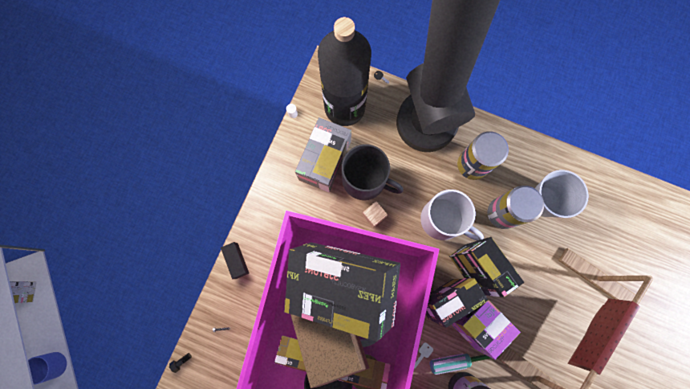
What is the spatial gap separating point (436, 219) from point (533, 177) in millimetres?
224

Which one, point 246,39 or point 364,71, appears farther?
point 246,39

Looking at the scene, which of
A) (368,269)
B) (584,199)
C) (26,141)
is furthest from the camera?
(26,141)

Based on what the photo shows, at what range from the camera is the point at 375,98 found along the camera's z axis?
972 mm

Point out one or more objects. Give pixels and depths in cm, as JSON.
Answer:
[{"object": "mug", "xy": [367, 173], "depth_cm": 93.8}, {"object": "box", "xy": [328, 352], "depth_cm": 73.1}, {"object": "block", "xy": [375, 214], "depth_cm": 89.1}, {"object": "cup", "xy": [562, 194], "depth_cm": 91.2}]

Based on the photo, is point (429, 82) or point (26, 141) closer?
point (429, 82)

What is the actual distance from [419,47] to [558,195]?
1.086 metres

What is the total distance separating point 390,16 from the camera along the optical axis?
1.849m

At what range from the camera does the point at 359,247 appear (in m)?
0.911

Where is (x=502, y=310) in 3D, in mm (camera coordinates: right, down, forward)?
(308, 226, 891)

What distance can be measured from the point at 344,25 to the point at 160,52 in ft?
4.633

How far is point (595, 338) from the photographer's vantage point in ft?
2.477

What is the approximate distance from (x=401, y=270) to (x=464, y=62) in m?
0.444

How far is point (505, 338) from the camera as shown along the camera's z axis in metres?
0.765

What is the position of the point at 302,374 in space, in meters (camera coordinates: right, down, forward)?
(-0.082, 0.343, 0.867)

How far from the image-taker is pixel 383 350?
875 mm

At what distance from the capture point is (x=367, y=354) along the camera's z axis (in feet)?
2.866

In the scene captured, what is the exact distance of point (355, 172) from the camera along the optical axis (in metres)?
0.938
